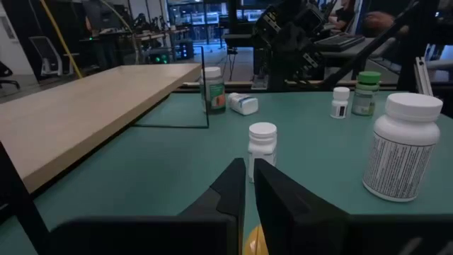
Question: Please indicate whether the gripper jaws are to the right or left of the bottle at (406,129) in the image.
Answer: Left.

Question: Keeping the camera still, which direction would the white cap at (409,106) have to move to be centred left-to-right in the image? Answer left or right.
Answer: Left.

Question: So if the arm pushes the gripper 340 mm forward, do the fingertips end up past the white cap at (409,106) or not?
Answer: Yes.

